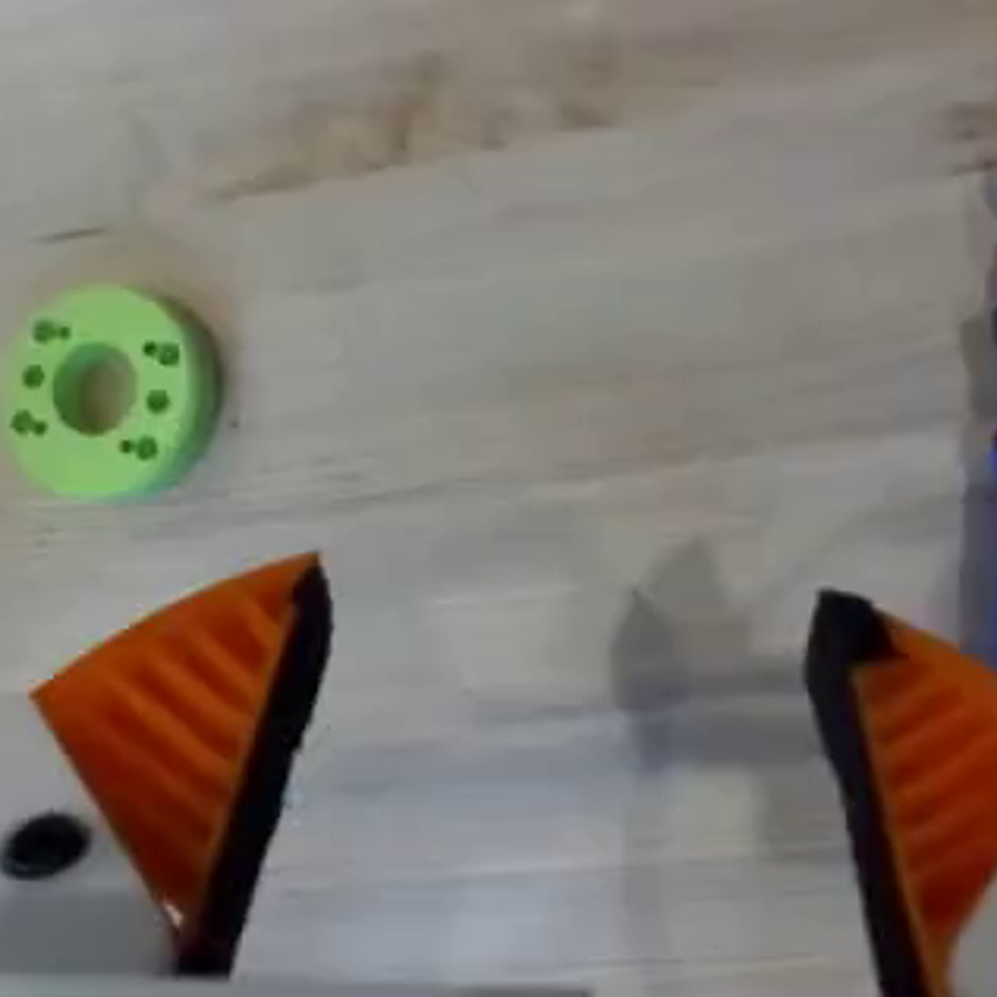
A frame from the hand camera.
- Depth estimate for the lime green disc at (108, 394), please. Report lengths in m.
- 0.477 m.
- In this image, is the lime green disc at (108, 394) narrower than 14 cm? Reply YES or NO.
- YES.
